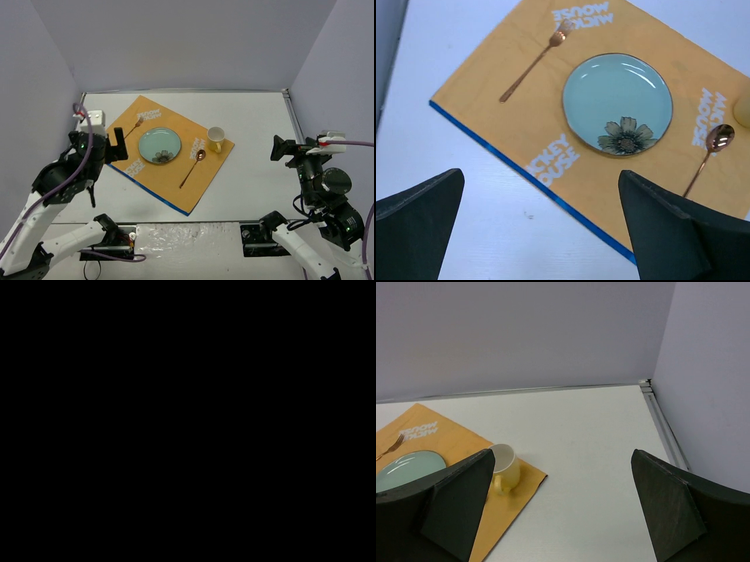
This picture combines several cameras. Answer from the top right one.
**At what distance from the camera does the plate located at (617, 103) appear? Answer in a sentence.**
The plate located at (617, 103) is at a depth of 19.3 inches.

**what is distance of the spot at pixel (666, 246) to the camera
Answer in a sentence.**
Along the camera's viewing axis, the spot at pixel (666, 246) is 3.6 inches out.

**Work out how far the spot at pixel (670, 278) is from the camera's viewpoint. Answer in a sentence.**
The distance from the camera to the spot at pixel (670, 278) is 3.4 inches.

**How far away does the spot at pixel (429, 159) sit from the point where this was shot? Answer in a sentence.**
In this image, the depth of the spot at pixel (429, 159) is roughly 17.8 inches.

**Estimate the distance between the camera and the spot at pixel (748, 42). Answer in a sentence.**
The spot at pixel (748, 42) is at a depth of 21.5 inches.

